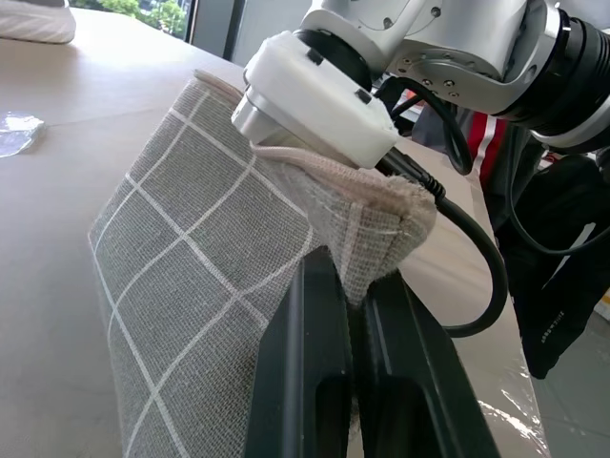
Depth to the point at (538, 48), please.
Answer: 17.5 cm
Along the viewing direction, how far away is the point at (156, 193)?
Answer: 15.9 cm
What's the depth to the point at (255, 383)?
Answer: 6.1 cm
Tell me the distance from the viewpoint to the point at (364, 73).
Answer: 15.0 cm
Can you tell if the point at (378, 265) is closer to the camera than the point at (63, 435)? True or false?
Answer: true
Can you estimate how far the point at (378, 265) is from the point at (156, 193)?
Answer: 11.9 cm
